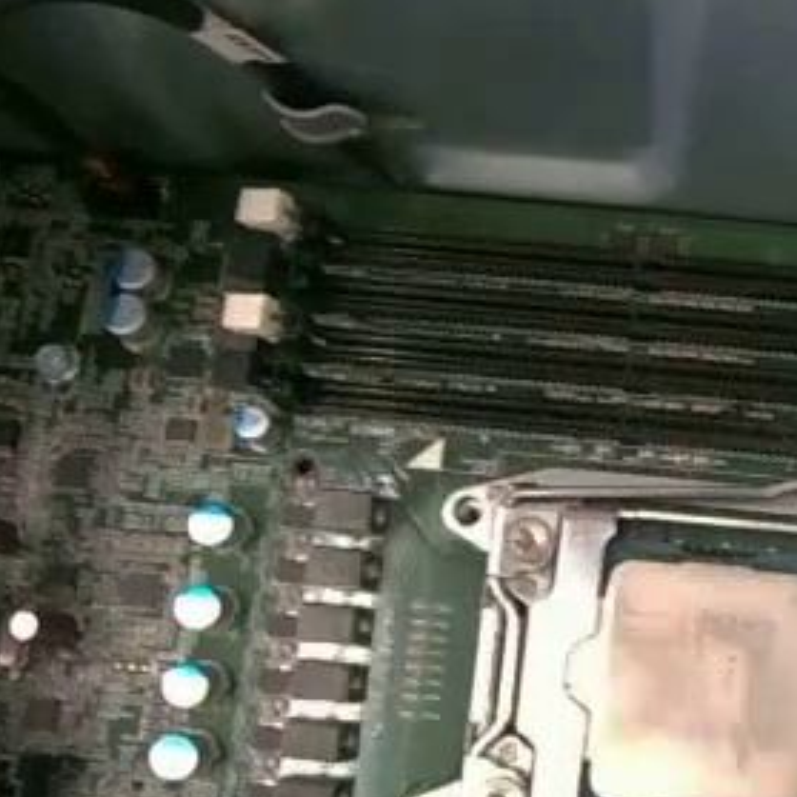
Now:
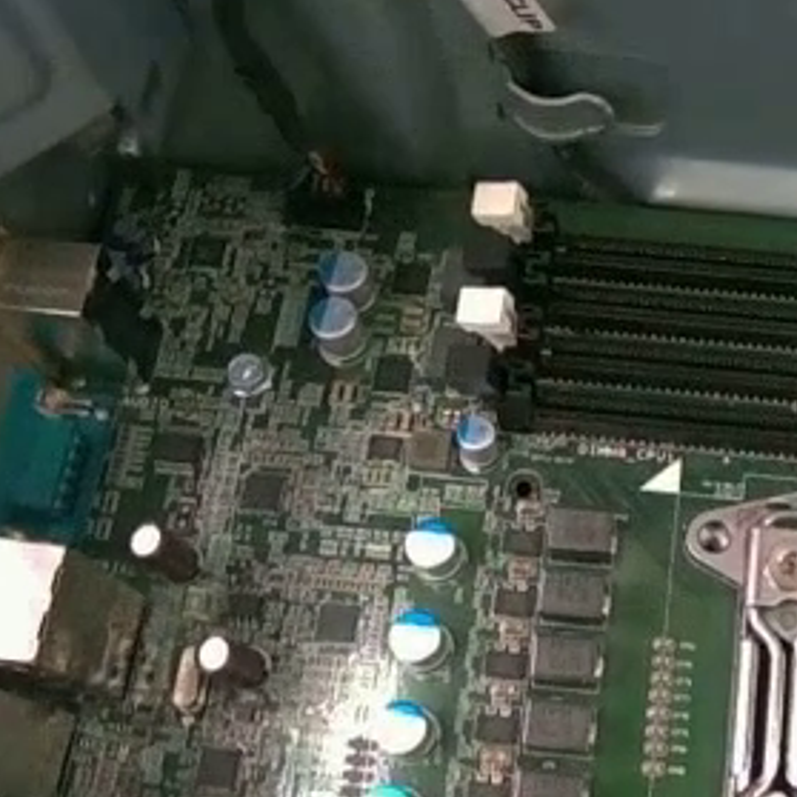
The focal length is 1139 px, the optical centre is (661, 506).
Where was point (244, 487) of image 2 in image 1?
[57, 467]
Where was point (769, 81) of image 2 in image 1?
[503, 94]
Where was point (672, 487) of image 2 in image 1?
[434, 463]
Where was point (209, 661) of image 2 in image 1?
[20, 631]
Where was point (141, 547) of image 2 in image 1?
out of view
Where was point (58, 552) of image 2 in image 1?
out of view
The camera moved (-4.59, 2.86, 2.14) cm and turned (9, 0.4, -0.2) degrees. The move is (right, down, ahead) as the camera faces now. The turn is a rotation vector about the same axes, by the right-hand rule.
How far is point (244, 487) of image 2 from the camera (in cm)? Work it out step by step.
Same point in image 1: (57, 467)
Lens distortion: small
With the camera's turn undone = (57, 467) rotated by (-9, -0.4, 0.2) degrees = (42, 645)
Disparity in x = 42 − 244 = -202 px
Pixels from centre = 42 − 661 = -619 px
Depth = (focal length × move right − pixels from centre × move ahead) / disparity = (1139 × (-4.59) − (-619) × 2.14) / (-202) = (-5228.01 − (-1324.66)) / (-202) = -3903.35 / (-202) = 19.3 cm
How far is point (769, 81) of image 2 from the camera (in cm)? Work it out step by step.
Same point in image 1: (503, 94)
Lens distortion: small
With the camera's turn undone = (503, 94) rotated by (-9, -0.4, 0.2) degrees = (503, 286)
Disparity in x = 503 − 769 = -266 px
Pixels from centre = 503 − 661 = -158 px
Depth = (focal length × move right − pixels from centre × move ahead) / disparity = (1139 × (-4.59) − (-158) × 2.14) / (-266) = (-5228.01 − (-338.12)) / (-266) = -4889.89 / (-266) = 18.4 cm
